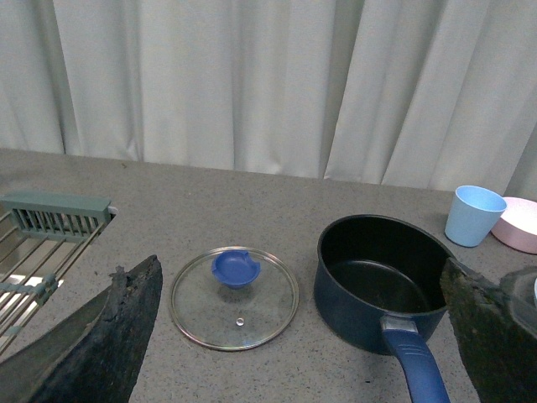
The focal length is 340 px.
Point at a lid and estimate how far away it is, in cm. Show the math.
Location: (224, 314)
Opposite edges: (170, 298), (298, 298)
Size in the image = 298 - 170 = 128 px
Real size ≈ 16.5 cm
Depth = focal length * real size / size in the image = 340 * 16.5 / 128 = 43.8 cm
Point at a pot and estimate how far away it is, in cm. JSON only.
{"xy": [377, 291], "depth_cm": 45.9}
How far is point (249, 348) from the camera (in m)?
0.378
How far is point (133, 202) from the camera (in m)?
0.619
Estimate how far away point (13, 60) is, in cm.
64.5
